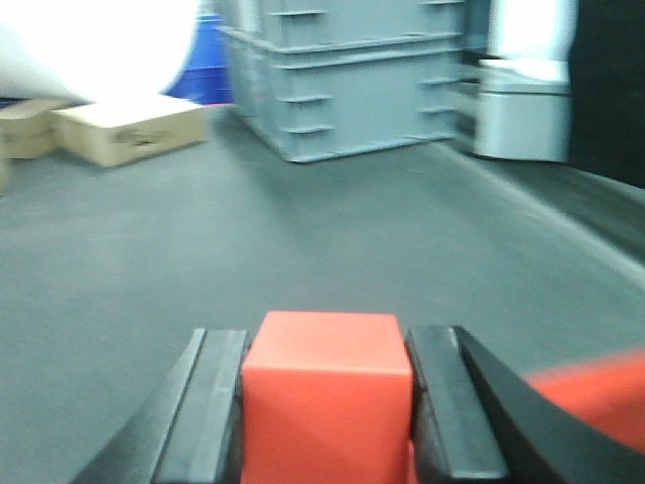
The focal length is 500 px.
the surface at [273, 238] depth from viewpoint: 29.7 in
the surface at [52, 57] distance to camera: 44.7 in
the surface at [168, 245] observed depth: 29.6 in
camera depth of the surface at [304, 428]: 3.7 in
